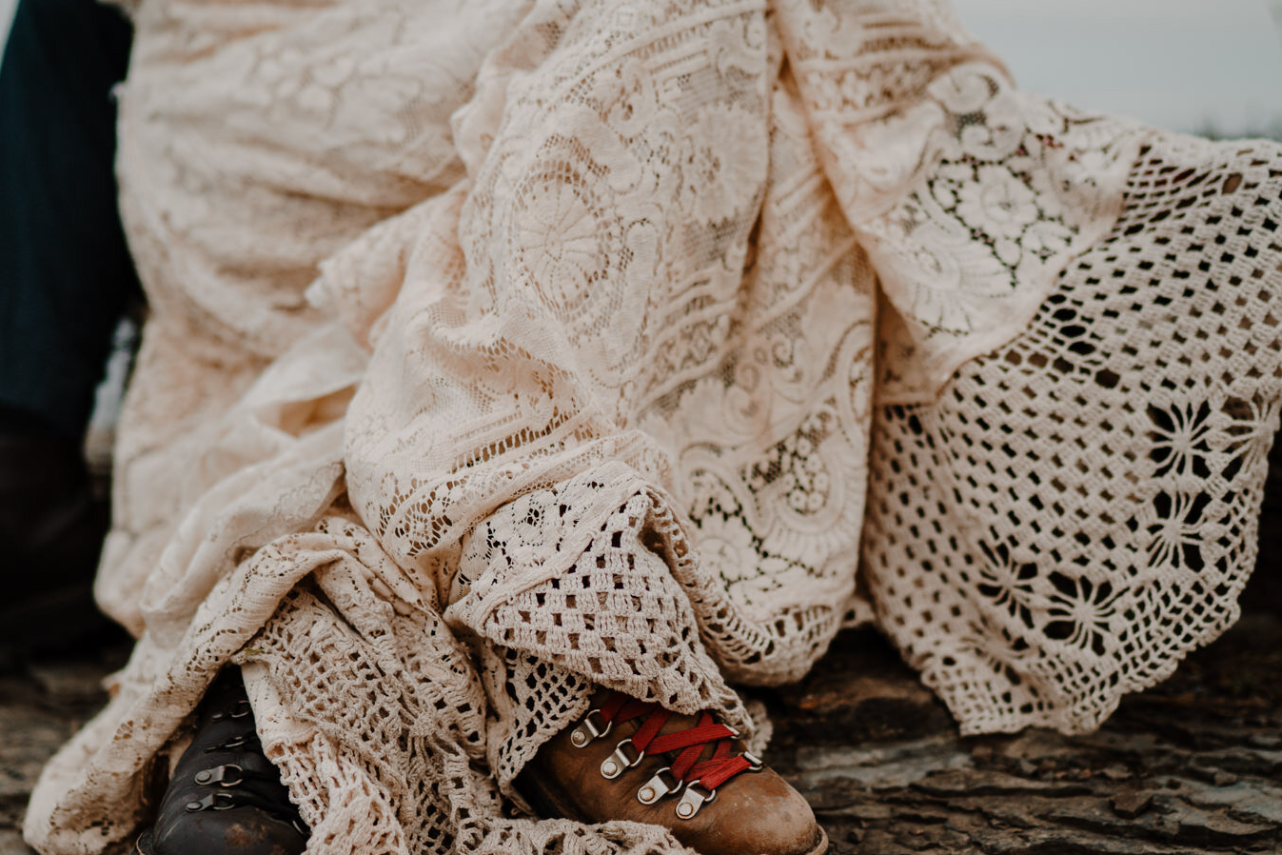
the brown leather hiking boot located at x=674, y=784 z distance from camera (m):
0.709
